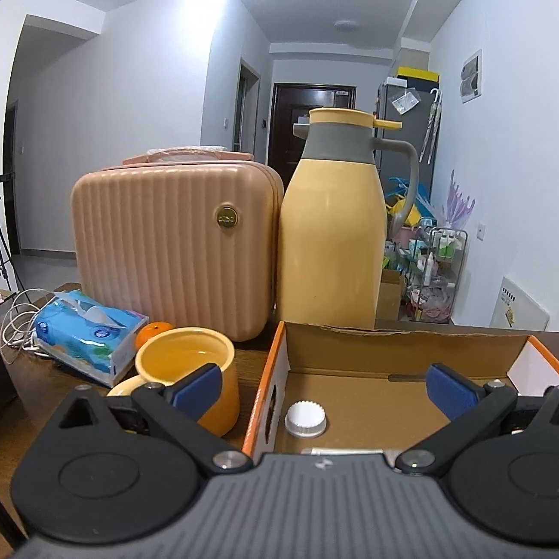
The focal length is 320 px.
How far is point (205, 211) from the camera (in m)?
0.344
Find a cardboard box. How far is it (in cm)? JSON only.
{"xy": [339, 369], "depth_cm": 37.9}
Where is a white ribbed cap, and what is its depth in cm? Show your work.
Pixel: (305, 418)
Edge pixels: (284, 419), (326, 419)
Apparent size = 326 - 284 = 42 px
True size ≈ 4.0 cm
Depth = focal length · true size / apparent size = 320 · 4.0 / 42 = 30.5 cm
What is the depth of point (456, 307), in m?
1.964
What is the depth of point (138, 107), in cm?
211.4
